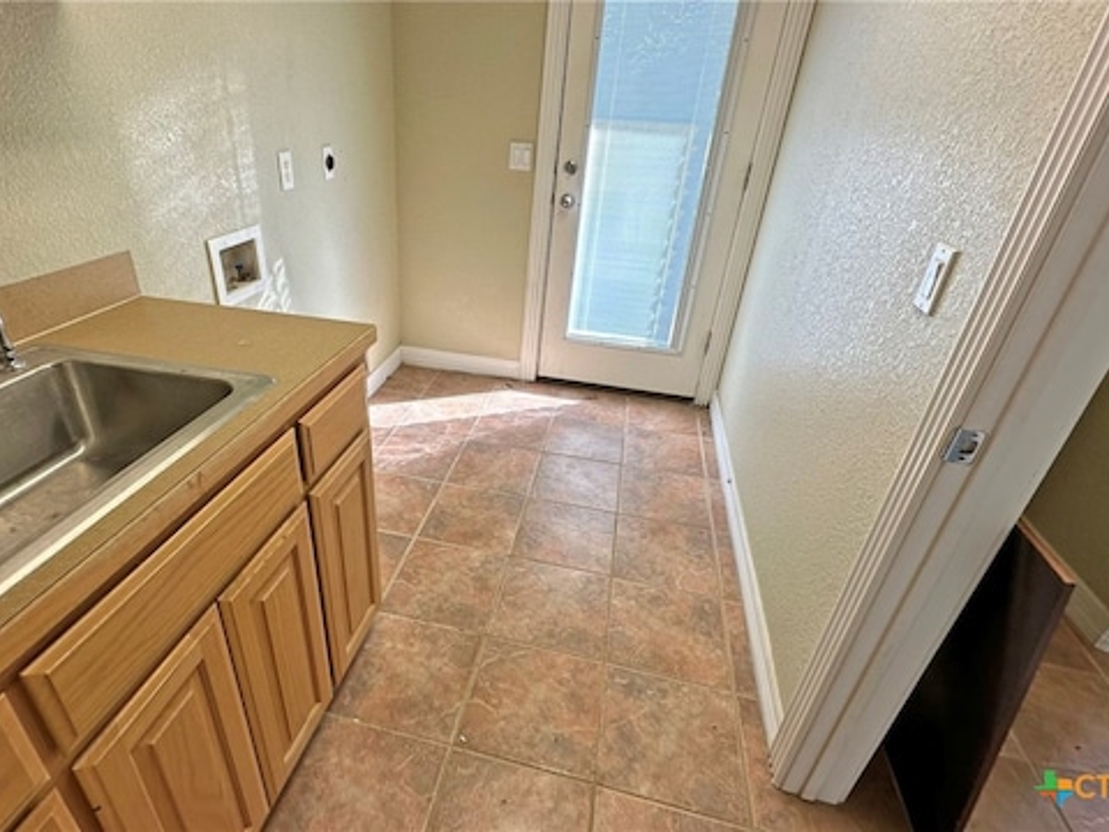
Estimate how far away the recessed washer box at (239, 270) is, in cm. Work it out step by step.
Edges: (236, 230), (236, 305)
Real span ≈ 22.1 cm
Span in pixels = 305 − 230 = 75 px
Focal length ≈ 600 px
Depth = focal length × real span / span in pixels = 600 × 22.1 / 75 = 176.8 cm
